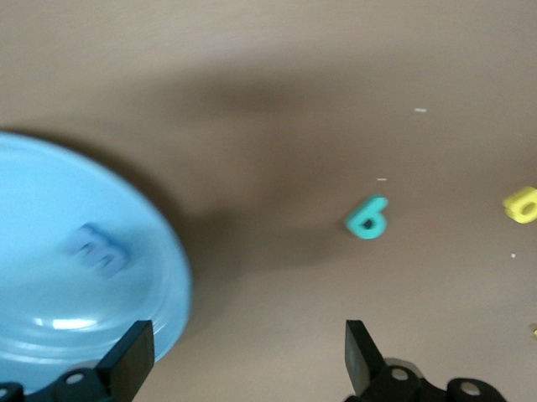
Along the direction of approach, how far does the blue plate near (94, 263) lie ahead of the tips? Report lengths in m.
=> 0.055 metres
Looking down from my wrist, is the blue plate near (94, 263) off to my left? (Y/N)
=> Y
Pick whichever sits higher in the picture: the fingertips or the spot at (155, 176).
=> the spot at (155, 176)
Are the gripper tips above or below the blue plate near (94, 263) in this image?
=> below
